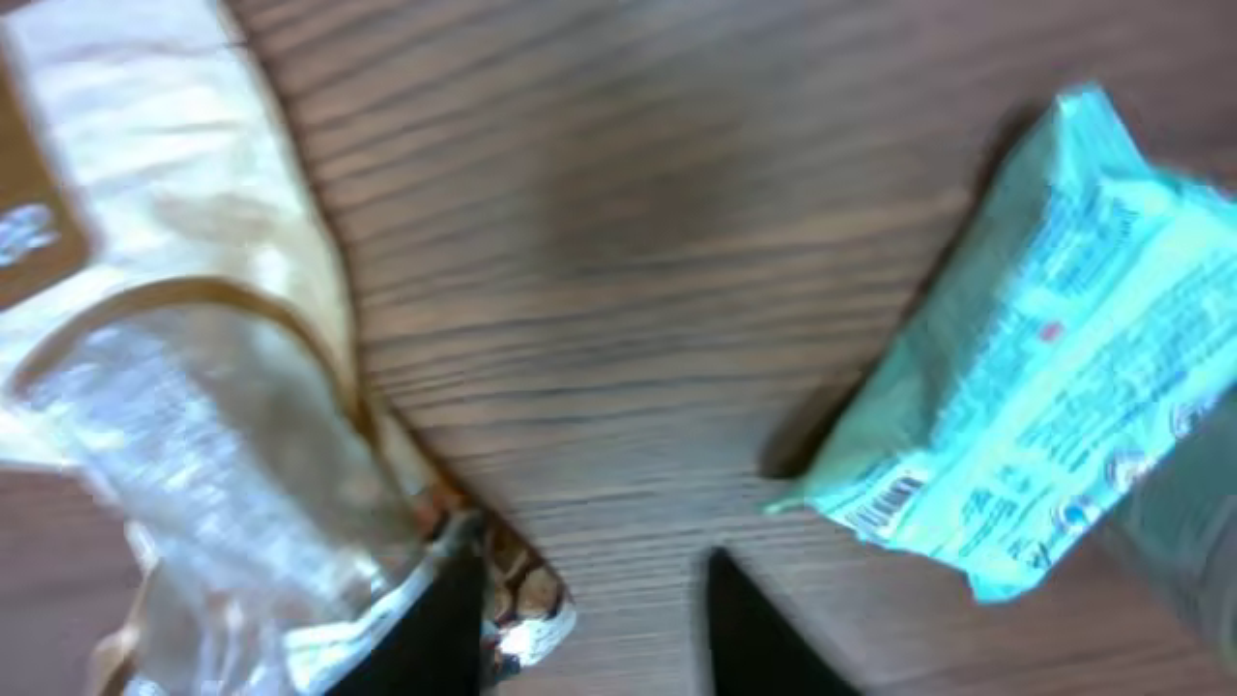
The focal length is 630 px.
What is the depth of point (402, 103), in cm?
16.1
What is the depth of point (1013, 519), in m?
0.155
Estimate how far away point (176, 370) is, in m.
0.167
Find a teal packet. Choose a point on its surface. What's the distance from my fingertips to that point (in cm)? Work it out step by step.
Where the fingertips would meet: pixel (611, 575), depth ~ 9.5 cm
Teal packet: pixel (1067, 341), depth ~ 13.8 cm
Ahead = object depth - fingertip depth = 13.8 - 9.5 = 4.3 cm
Right of the fingertips ~ 10.1 cm
Down from the fingertips ~ -3.6 cm
Straight-line distance = sqrt(ahead**2 + right**2 + down**2) = sqrt(4.3**2 + 10.1**2 + (-3.6)**2) = 11.6 cm
